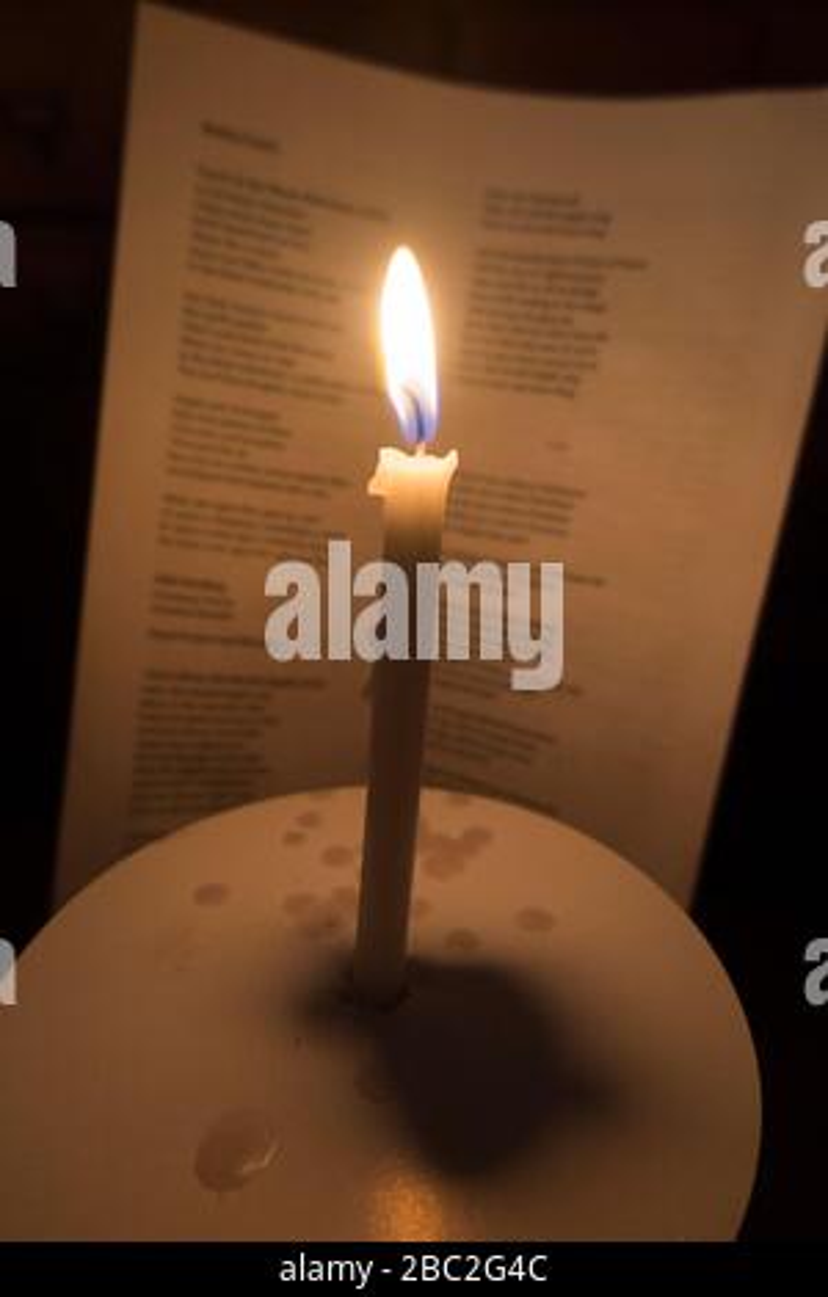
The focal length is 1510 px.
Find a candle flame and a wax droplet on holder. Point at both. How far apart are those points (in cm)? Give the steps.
Candle flame: pixel (409, 349), depth: about 27.0 cm
Wax droplet on holder: pixel (235, 1149), depth: about 25.1 cm
Gap in the image plane: about 14.0 cm
Depth gap = 27.0 - 25.1 = 1.9 cm
Straight-line distance = sqrt(gap in the image plane^2 + depth gap^2) = sqrt(14.0^2 + 1.9^2) = 14.1 cm
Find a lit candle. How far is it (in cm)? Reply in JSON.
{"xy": [409, 674], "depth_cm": 26.2}
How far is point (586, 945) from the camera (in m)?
0.29
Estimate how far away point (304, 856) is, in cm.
31.7
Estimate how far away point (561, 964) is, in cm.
29.0
